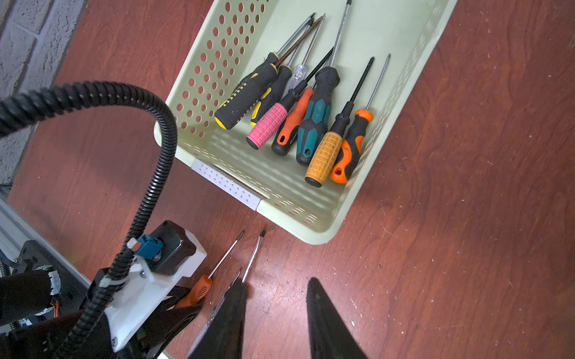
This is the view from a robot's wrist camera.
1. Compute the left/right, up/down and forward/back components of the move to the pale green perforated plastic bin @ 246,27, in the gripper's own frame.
left 47 mm / up 134 mm / forward 261 mm
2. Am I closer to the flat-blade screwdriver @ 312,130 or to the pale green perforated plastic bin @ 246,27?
the flat-blade screwdriver
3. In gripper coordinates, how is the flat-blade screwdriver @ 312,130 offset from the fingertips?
right 34 mm / up 32 mm / forward 159 mm
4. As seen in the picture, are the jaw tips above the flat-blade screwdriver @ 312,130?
no
